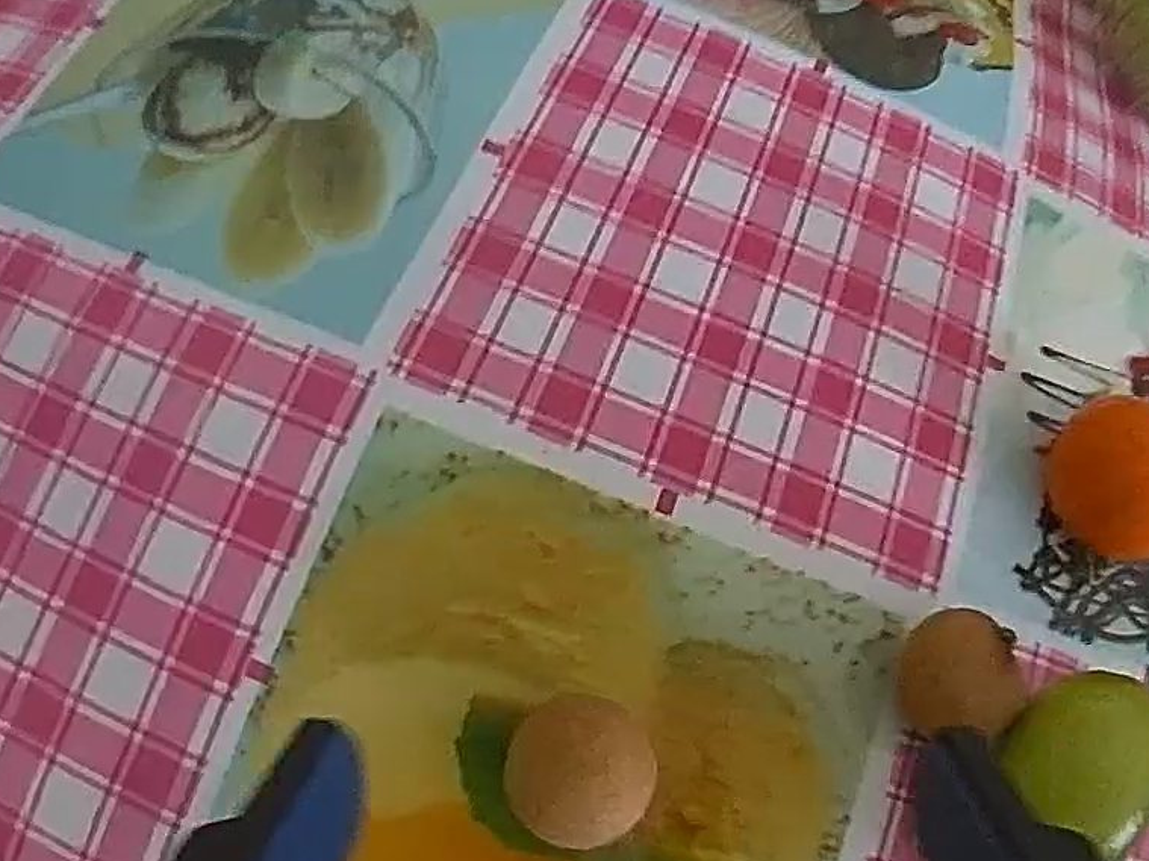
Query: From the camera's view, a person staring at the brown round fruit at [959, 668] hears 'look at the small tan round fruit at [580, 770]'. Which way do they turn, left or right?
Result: Left
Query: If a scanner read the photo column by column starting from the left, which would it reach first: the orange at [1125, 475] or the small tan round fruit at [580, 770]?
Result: The small tan round fruit
